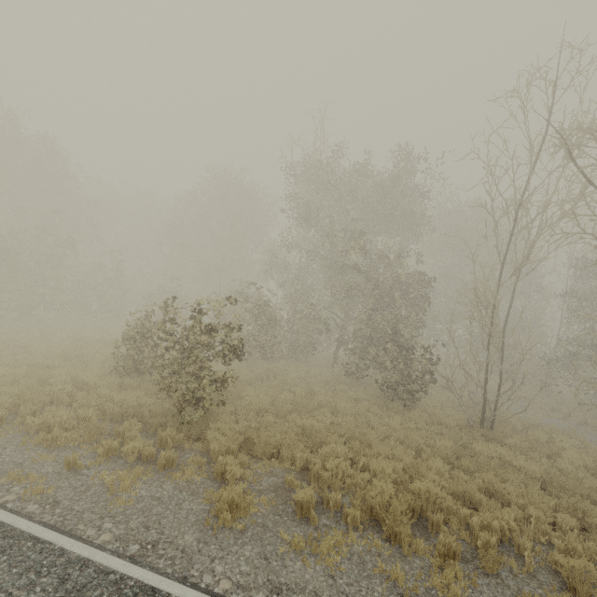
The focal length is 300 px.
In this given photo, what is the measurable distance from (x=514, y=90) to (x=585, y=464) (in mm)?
11418

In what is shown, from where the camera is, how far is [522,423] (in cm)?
1297

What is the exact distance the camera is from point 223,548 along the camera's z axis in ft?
15.2

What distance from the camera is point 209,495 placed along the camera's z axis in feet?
19.0

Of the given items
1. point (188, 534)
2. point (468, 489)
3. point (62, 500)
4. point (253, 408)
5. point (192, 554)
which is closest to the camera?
point (192, 554)

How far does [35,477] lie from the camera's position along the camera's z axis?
18.0 ft

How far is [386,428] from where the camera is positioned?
33.4ft

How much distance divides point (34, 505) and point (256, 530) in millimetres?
3671

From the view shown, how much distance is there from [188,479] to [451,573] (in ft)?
16.3

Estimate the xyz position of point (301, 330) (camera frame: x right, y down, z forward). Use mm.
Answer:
(213, 2104, 19516)

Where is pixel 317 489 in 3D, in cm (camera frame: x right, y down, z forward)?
(42, 416, 652)

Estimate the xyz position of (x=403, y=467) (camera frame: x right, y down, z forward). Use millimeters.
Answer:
(2834, 4573, 8062)

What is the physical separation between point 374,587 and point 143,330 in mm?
9951

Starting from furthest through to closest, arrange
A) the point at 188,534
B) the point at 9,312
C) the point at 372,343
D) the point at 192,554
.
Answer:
the point at 9,312, the point at 372,343, the point at 188,534, the point at 192,554

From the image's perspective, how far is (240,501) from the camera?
534cm

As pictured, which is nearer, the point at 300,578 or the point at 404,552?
the point at 300,578

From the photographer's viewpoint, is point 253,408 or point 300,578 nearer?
point 300,578

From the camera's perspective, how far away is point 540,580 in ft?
16.2

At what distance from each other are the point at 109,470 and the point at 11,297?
19.8 metres

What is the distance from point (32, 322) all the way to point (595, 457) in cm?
2803

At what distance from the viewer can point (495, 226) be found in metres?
10.0

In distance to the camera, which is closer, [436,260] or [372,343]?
[372,343]

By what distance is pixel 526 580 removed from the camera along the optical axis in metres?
4.90
